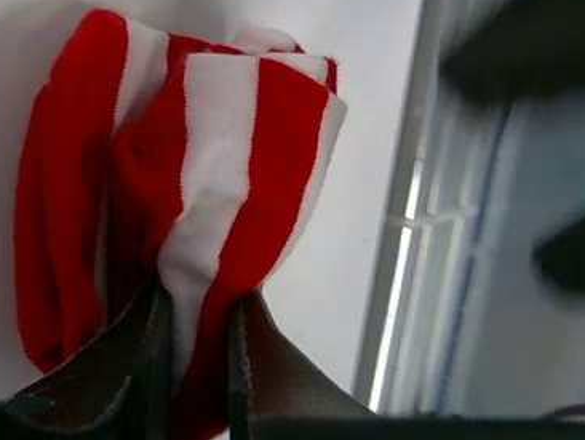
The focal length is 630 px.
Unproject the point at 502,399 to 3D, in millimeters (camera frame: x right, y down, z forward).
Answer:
(126, 108, 391)

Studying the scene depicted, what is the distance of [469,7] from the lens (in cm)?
25.3

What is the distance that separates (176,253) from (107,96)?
0.035 metres

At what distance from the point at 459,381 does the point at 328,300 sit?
13.8 cm

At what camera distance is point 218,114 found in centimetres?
11.9

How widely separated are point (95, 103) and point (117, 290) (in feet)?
0.132

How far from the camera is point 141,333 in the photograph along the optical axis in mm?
101

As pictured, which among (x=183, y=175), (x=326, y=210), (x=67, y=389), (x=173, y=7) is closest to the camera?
(x=67, y=389)

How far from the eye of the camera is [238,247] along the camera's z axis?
0.400 feet

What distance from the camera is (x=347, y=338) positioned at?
244 mm

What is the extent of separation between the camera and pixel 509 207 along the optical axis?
0.327 meters

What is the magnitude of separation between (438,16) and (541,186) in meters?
0.157

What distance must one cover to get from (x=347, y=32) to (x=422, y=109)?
0.057 m

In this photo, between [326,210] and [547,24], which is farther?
[326,210]

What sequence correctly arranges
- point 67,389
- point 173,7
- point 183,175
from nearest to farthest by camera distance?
point 67,389, point 183,175, point 173,7

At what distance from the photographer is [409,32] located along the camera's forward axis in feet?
0.743

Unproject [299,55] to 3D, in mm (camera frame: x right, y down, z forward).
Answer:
(1, -34, 130)

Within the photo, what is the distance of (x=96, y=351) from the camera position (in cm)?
9.3

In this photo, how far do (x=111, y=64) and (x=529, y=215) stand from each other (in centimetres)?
28.7

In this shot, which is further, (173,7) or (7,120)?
(173,7)

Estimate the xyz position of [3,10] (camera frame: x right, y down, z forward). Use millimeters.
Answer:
(-56, -40, 115)

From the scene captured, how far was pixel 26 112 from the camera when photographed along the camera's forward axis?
12.3 centimetres

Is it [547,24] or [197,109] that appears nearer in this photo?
[547,24]
